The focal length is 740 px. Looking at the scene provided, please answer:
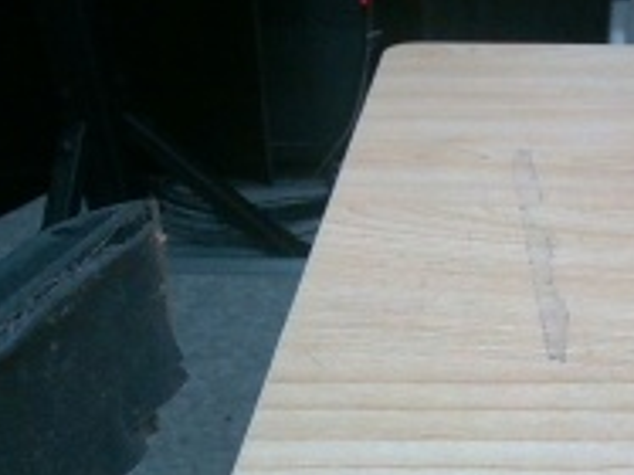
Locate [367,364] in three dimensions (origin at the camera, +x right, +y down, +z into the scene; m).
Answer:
(0.015, 0.035, 0.206)

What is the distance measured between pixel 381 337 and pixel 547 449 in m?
0.061

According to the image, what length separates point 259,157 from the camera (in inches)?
53.83

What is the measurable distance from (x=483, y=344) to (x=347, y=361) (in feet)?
0.127

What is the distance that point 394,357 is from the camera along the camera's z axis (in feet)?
0.679

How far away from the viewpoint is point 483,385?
19.4 centimetres

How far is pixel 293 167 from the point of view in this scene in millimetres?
1388

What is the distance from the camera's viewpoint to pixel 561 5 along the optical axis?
1276 mm

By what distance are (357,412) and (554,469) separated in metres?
0.051

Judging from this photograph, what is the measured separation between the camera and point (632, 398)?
18.2cm

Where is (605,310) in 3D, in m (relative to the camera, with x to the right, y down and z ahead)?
(0.088, 0.023, 0.214)

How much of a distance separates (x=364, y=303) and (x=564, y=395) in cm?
6.9

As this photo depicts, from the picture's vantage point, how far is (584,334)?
0.677 feet

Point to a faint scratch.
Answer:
(540, 259)

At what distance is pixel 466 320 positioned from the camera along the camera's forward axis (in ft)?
0.715
